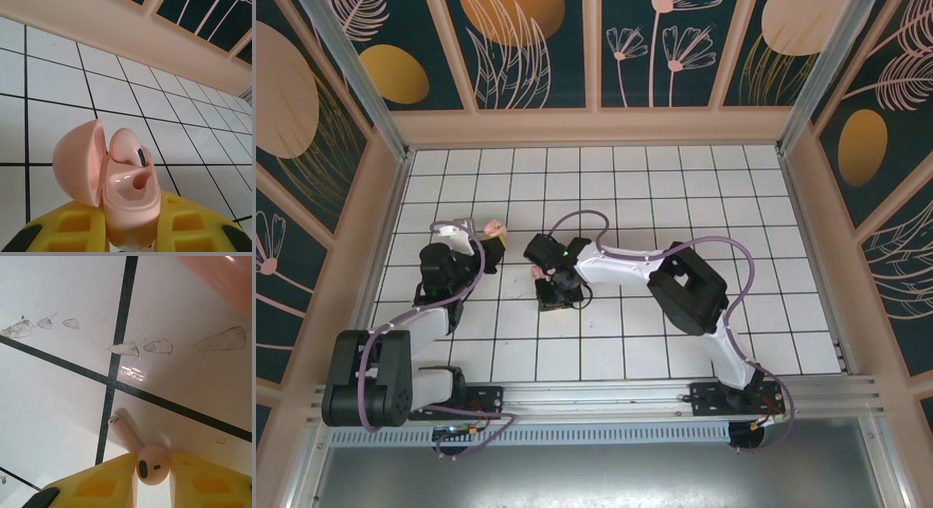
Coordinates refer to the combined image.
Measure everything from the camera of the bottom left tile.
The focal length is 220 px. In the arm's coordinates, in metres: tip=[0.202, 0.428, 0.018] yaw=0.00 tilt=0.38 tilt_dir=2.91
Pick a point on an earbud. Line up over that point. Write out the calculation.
Earbud: pixel (153, 465)
Going straight down, the gripper lands at: (153, 464)
Offset right in the image ≈ 0.001 m
Offset up in the image ≈ 0.003 m
Image right, in the arm's axes = (cos(yaw), sin(yaw)) = (cos(0.00), sin(0.00)) = (1.000, 0.000)
Image up, in the arm's axes = (-sin(yaw), cos(yaw)) = (0.000, 1.000)
Move = offset right · image right + offset up · image up = 0.001 · (1.000, 0.000) + 0.003 · (0.000, 1.000) = (0.001, 0.003) m
Goal = tip + move = (0.202, 0.428) + (0.001, 0.003) = (0.203, 0.431) m
Distance to move = √(0.001² + 0.003²) = 0.003 m
Already lined up (within 0.02 m)? 0.003 < 0.02, so yes
